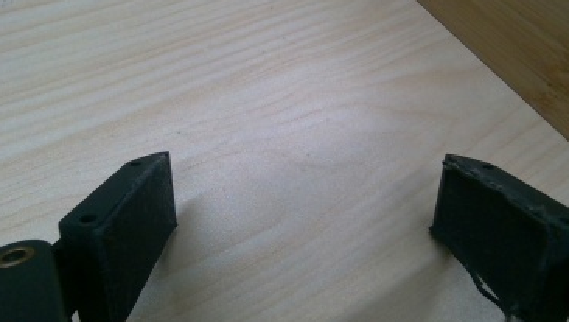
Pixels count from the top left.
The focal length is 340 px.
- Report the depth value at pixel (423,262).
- approx. 9.7 cm
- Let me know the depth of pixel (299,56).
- approx. 13.3 cm
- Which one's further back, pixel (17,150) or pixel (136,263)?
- pixel (17,150)
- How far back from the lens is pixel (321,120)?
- approx. 11.9 cm
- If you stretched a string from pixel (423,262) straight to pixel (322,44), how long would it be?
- approx. 8.9 cm
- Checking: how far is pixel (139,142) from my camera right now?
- approx. 11.3 cm
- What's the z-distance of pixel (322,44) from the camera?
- approx. 13.6 cm
